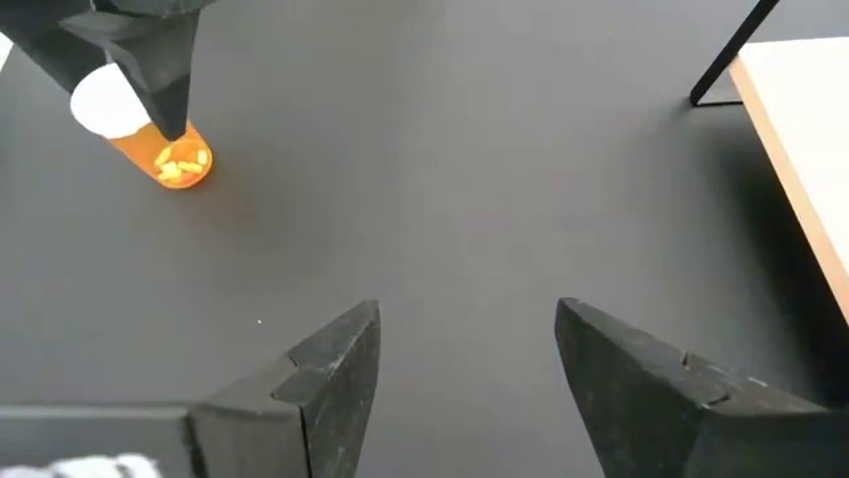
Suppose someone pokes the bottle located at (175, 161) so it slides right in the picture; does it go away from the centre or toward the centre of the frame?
toward the centre
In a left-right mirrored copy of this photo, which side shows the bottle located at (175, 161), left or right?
right
